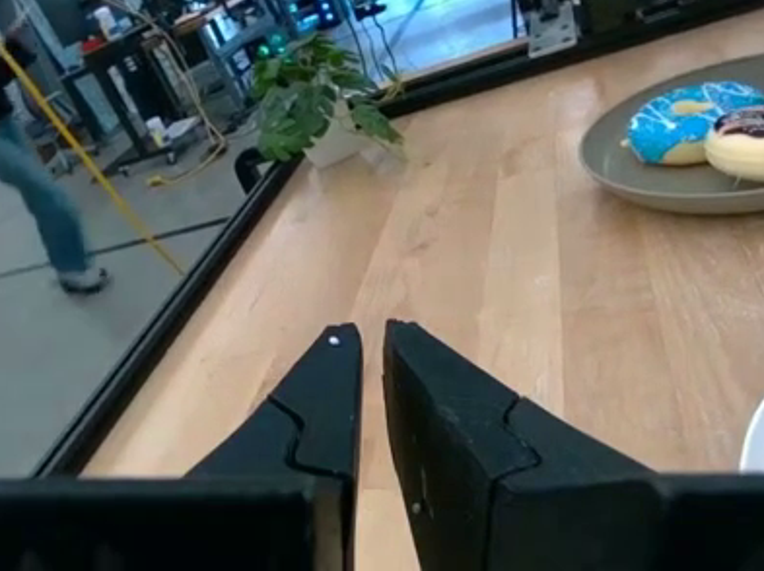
1. Relative to the TCP, is the blue iced sprinkled donut seen at <683, 123> off to the right?
Yes
2. How far is the blue iced sprinkled donut seen at <683, 123> from where the picture was taken?
403 mm
